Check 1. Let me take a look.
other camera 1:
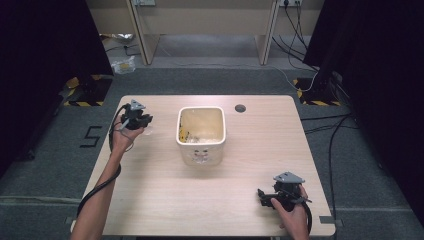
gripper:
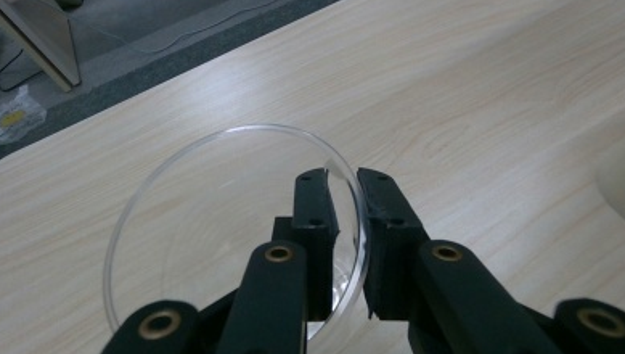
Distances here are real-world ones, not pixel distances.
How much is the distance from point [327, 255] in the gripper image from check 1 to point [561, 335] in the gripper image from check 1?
0.044 m
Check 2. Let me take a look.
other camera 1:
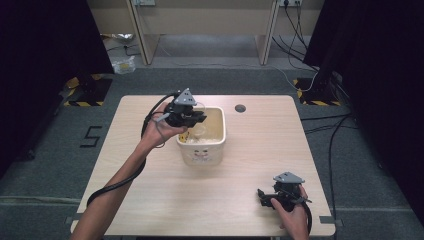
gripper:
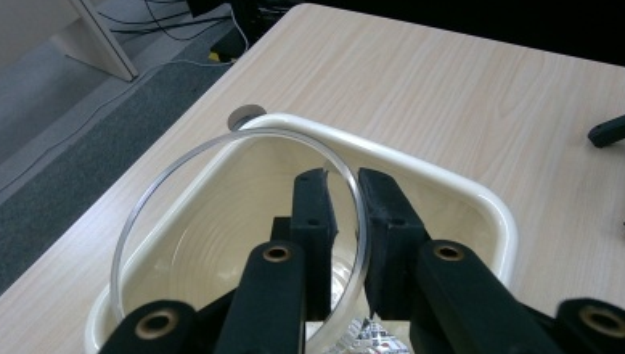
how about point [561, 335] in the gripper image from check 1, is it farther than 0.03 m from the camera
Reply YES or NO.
YES
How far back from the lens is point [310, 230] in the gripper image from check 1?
0.078 m
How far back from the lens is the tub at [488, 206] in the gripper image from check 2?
0.163 m
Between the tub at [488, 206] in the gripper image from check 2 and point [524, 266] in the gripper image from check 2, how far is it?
0.168 m
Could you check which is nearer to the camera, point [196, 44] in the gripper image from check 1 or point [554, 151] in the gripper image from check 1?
point [554, 151] in the gripper image from check 1
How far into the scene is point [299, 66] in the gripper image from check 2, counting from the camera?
0.467 m
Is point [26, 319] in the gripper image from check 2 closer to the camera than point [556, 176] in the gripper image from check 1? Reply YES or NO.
NO
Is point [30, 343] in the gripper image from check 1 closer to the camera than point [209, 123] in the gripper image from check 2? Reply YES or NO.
YES
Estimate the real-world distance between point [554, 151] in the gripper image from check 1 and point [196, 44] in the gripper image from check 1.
1.450 m
